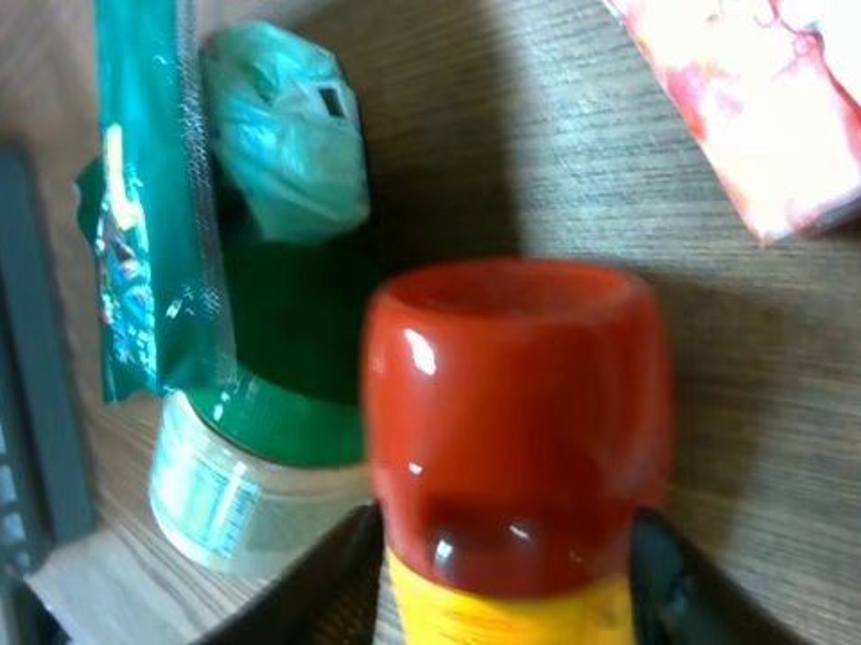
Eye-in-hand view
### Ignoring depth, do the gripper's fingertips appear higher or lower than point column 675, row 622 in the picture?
higher

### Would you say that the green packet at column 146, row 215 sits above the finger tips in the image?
yes

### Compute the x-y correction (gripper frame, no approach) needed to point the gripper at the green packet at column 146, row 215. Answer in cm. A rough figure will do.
8 cm left and 4 cm up

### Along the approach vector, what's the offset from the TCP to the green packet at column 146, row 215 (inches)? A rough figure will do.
~2 in

